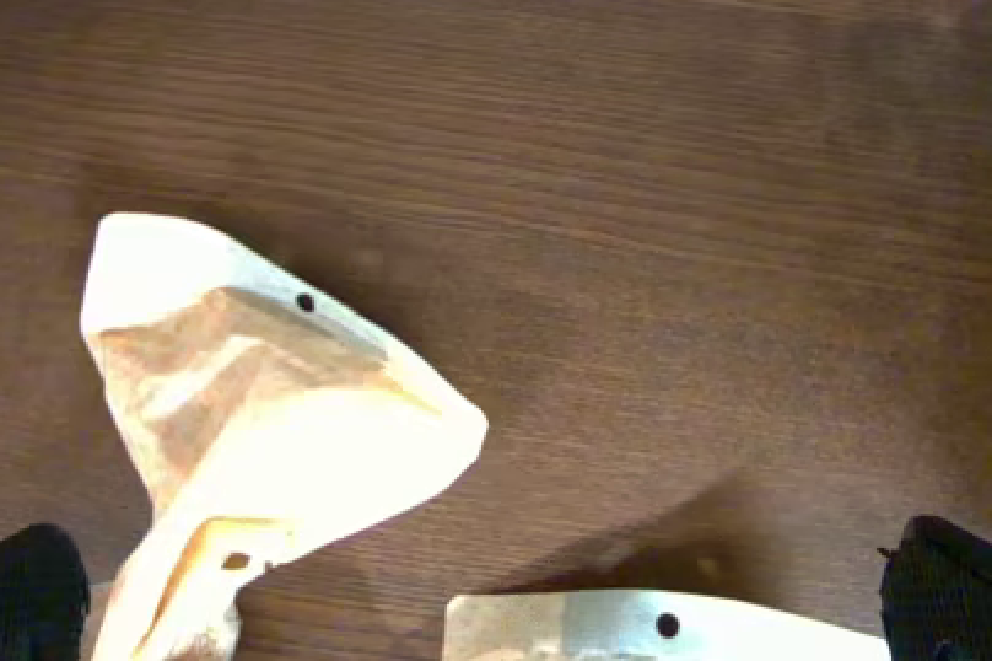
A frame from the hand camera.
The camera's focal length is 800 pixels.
hand lateral shift for the beige packet at <295, 428>	Left 7 cm.
TCP approach distance the beige packet at <295, 428>	14 cm.
